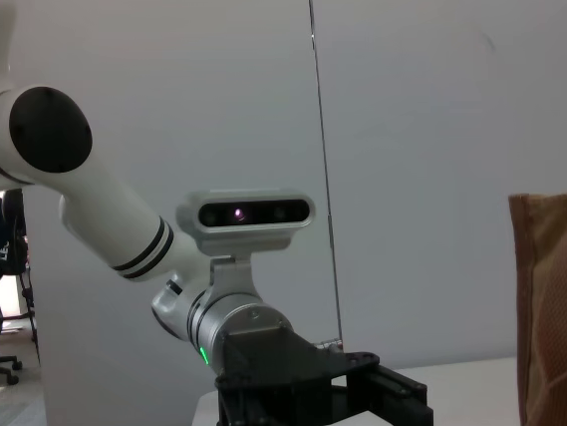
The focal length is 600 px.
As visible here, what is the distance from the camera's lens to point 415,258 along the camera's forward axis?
0.81 metres

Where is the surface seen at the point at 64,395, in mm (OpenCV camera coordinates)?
(-279, 232, 783)

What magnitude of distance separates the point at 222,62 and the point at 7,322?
11.980 ft

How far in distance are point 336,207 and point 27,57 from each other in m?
0.44

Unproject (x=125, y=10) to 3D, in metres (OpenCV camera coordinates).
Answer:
(-0.201, -0.258, 0.777)

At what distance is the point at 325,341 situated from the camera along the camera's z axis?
2.640 feet

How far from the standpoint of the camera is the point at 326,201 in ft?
2.62

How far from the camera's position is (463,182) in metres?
0.81

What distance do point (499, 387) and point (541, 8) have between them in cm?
49.3

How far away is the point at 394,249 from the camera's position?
0.81m

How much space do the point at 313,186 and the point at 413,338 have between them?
0.806 feet

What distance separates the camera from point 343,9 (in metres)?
0.79

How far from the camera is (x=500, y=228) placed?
80.9 centimetres

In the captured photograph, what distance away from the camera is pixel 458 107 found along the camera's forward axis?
2.627ft

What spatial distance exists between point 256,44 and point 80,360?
464mm

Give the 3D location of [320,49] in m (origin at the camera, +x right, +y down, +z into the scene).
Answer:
(0.048, -0.214, 0.790)

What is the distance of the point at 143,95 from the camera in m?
0.78

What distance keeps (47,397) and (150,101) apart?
40.0 cm
